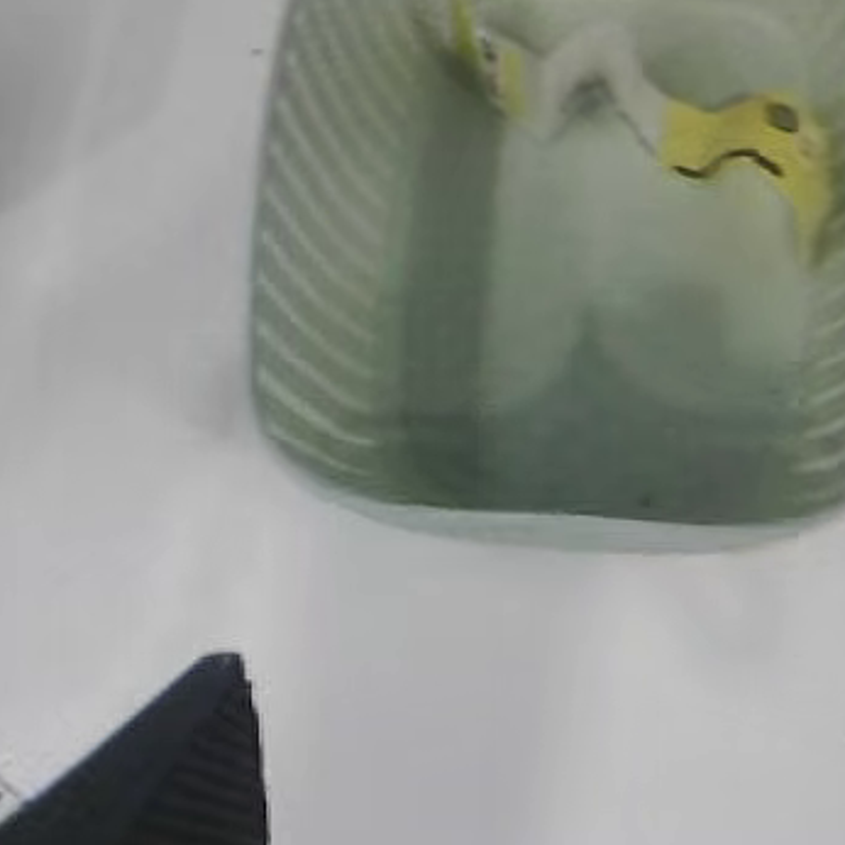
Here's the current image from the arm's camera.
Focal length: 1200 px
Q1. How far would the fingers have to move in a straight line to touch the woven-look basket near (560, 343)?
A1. 23.5 centimeters

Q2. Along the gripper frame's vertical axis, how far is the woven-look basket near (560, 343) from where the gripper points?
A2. 4.8 centimeters down

